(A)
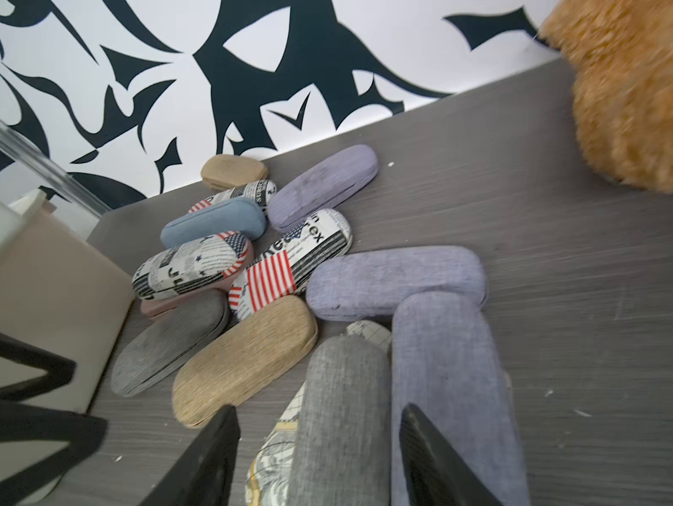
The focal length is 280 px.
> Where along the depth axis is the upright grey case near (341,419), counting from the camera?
6.6 in
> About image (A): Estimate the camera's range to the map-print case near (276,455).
7.9 in
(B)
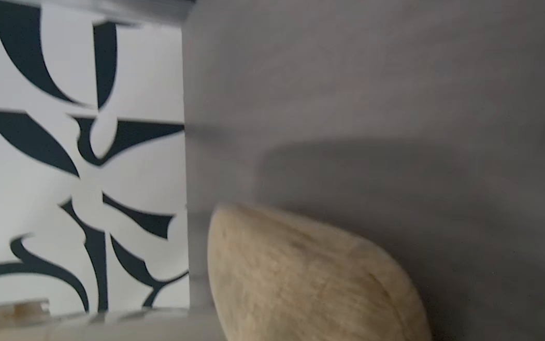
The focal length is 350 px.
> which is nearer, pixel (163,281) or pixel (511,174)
pixel (511,174)
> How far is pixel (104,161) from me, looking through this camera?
22.5 in
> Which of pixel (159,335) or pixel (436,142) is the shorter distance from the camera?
pixel (436,142)
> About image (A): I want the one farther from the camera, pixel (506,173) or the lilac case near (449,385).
pixel (506,173)
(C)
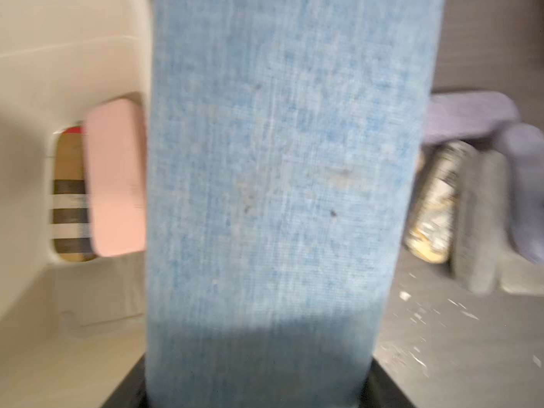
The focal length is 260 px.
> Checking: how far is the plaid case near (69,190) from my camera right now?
12.5 in
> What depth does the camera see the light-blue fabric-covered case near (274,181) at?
2.3 in
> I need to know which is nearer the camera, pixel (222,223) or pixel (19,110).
pixel (222,223)
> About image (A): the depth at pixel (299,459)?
6.3 in
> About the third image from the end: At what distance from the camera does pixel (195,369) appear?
10.5 in
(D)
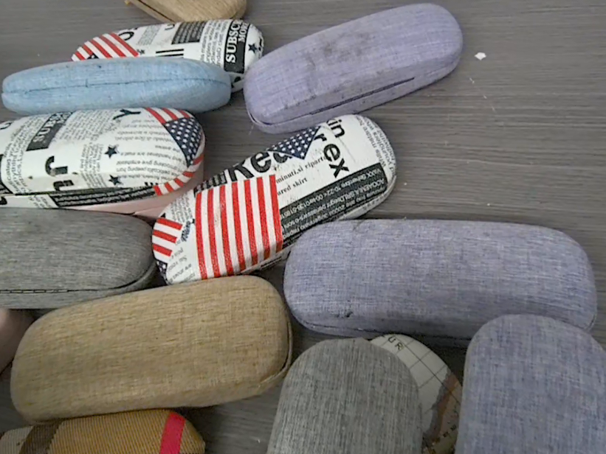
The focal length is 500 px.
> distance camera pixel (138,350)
10.3 in
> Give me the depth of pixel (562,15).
14.6 in
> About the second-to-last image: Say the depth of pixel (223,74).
2.1 in
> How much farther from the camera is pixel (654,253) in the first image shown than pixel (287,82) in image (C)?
6.5 in
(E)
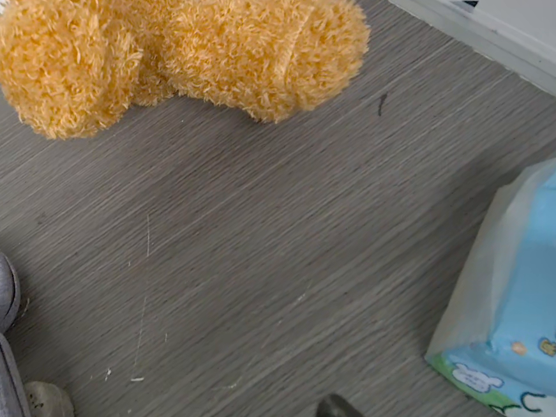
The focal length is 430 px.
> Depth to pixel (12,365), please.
7.6 in
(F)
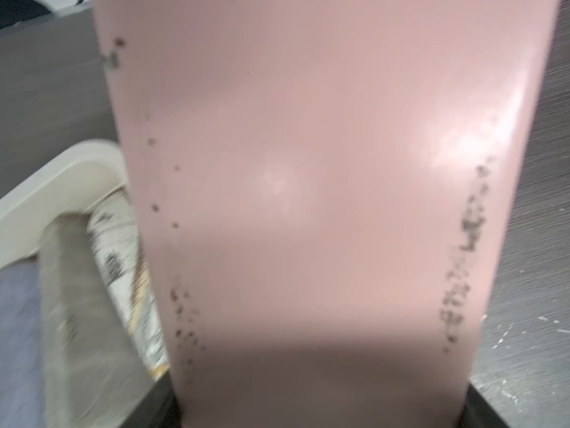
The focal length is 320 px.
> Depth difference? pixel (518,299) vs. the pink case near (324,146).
11.6 in
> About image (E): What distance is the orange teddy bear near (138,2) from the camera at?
10.0 in
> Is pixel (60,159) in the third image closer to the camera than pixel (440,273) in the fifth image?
no
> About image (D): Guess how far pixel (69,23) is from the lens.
20.5 in
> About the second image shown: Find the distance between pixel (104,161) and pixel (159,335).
15.4 in
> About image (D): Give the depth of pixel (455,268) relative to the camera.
9.6 in
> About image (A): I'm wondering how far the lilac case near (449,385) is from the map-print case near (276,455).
5.2 in
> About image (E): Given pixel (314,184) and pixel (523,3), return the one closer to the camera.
pixel (314,184)
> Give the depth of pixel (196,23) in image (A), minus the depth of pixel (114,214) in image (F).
5.5 in
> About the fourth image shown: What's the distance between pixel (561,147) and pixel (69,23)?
18.9 in
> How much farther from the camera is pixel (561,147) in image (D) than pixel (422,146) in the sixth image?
10.4 in
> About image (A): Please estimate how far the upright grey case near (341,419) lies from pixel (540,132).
13.7 in
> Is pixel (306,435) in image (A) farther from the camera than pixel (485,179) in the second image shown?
yes
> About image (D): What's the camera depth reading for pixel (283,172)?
11.8 in
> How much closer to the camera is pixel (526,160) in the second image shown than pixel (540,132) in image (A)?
10.3 in
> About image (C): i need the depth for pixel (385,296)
2.7 in
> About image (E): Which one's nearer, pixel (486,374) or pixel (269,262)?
pixel (486,374)
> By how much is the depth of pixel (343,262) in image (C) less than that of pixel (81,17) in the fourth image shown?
18.0 in
